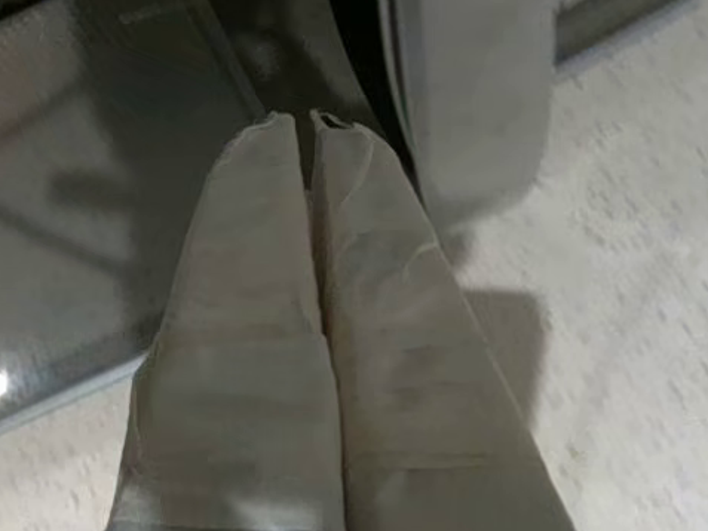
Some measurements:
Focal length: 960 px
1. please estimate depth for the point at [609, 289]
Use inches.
About 14.5 in.
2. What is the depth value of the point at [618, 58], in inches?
About 15.4 in.
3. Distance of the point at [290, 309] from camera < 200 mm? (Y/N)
Y.
